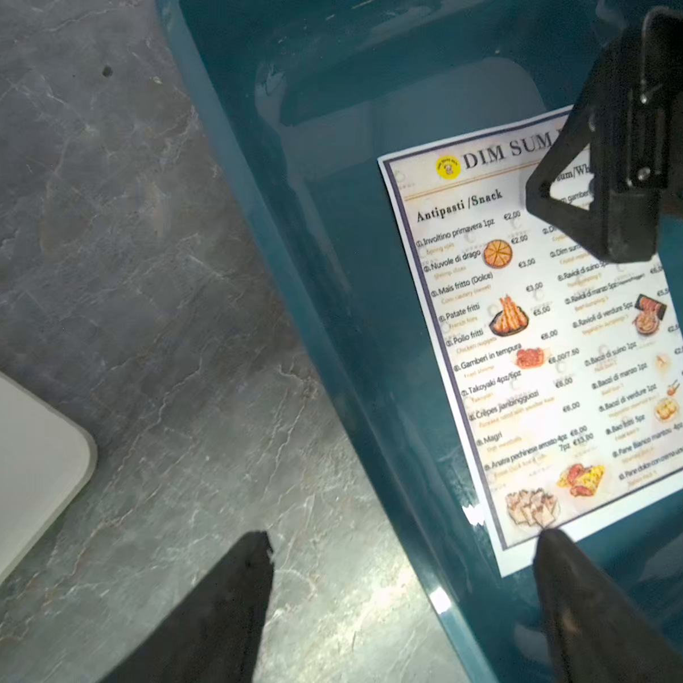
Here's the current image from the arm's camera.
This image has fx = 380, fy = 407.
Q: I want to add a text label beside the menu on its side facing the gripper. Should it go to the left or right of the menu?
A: left
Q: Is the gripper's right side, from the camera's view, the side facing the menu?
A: yes
